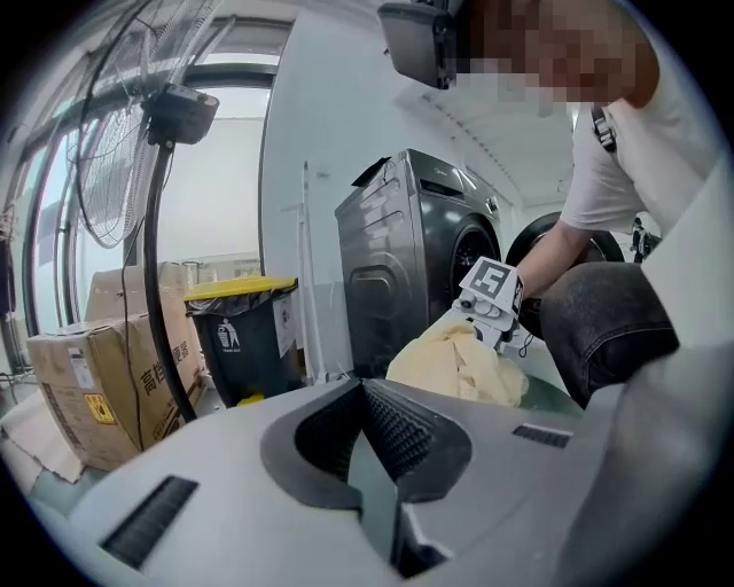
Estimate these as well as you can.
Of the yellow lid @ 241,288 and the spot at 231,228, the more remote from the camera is the spot at 231,228.
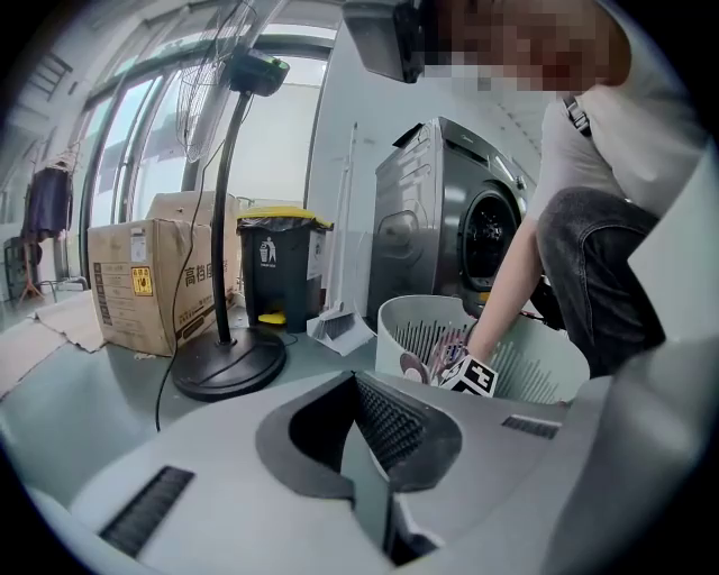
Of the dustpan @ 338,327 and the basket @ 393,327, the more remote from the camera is the dustpan.
